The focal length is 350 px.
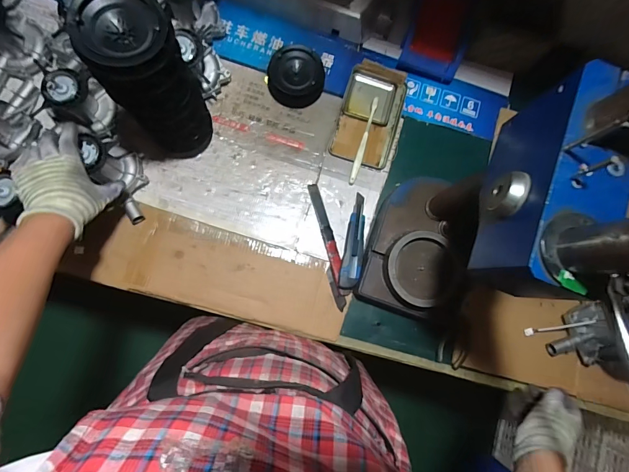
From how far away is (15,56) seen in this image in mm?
606

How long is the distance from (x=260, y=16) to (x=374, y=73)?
262mm

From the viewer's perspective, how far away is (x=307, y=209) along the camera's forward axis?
65.3 cm

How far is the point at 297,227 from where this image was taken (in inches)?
25.36

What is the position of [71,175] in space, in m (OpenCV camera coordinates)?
(-0.332, -0.083, 0.472)

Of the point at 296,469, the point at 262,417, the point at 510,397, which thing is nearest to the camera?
the point at 296,469

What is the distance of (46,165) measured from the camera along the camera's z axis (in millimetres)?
468

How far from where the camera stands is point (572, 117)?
300mm

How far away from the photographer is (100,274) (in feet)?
1.947

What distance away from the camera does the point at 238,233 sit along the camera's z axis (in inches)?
24.92

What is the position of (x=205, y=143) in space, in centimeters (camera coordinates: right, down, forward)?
(-20.1, -17.0, 63.6)

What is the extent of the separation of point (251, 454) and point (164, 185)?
1.822 ft

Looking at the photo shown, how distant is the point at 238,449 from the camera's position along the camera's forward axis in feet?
0.603

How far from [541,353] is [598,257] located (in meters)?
0.517

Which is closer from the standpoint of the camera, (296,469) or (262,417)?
(296,469)

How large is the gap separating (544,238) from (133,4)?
47.8 centimetres

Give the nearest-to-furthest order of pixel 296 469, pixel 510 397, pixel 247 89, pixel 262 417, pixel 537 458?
pixel 296 469 → pixel 262 417 → pixel 537 458 → pixel 510 397 → pixel 247 89

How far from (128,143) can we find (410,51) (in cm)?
56.3

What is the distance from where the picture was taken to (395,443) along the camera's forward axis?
43.0cm

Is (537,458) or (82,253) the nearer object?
(537,458)

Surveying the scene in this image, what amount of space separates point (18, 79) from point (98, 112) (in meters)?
0.169

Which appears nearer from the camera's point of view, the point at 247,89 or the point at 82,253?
the point at 82,253

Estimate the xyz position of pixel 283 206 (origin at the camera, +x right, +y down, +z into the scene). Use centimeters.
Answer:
(-5.8, -5.5, 64.8)
